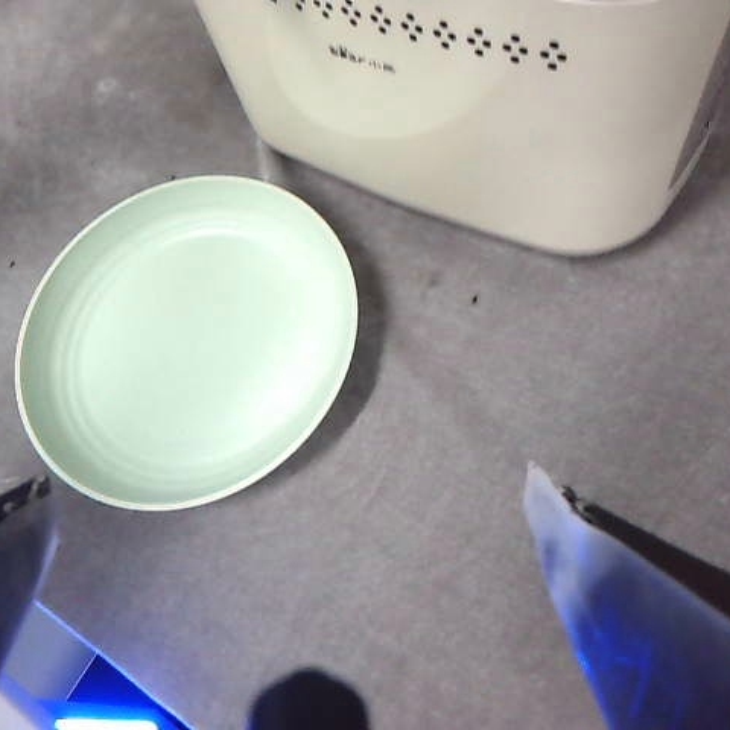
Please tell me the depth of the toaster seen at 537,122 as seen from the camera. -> around 10.6 inches
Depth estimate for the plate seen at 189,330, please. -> around 15.5 inches
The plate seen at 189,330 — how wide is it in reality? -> around 7.7 inches
